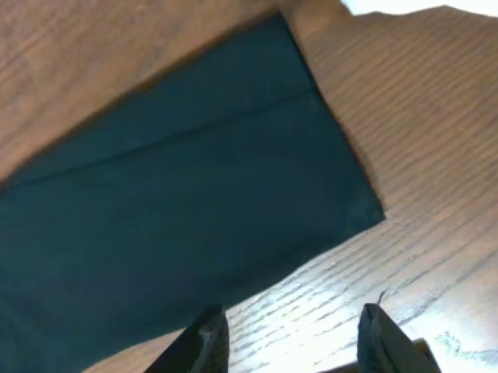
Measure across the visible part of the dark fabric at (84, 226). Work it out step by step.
Real size ≈ 13.0 cm
Opposite edges: (44, 154), (147, 338)
Apparent size = √((147 − 44)² + (338 − 154)²) = 211 px
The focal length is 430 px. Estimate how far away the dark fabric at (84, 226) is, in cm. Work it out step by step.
Depth = focal length × real size ÷ apparent size = 430 × 13.0 ÷ 211 = 26.5 cm
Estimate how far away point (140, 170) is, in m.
0.251
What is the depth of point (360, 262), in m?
0.242
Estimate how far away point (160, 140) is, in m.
0.247
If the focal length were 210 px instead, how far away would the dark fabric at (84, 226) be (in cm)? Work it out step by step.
Depth = focal length × real size ÷ apparent size = 210 × 13.0 ÷ 211 = 12.9 cm
